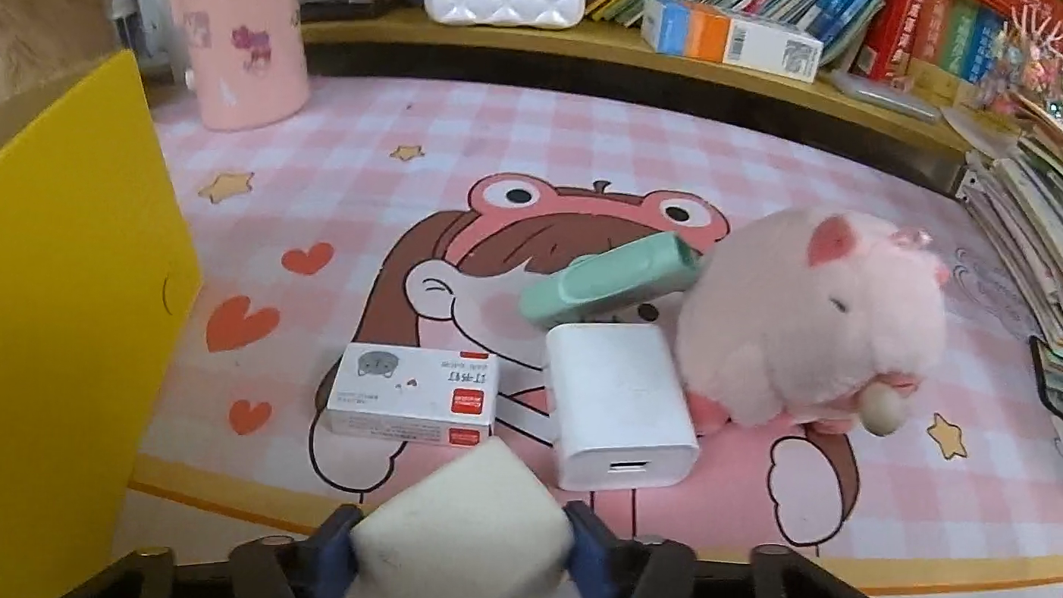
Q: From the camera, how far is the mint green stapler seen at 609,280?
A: 18.9 centimeters
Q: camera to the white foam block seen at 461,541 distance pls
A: 13.1 centimeters
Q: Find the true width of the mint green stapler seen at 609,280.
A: 2.1 centimeters
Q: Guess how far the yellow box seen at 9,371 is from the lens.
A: 11.4 centimeters
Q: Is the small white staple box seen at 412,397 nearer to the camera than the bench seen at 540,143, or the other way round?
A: The small white staple box
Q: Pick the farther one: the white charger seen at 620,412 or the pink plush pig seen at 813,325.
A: The white charger
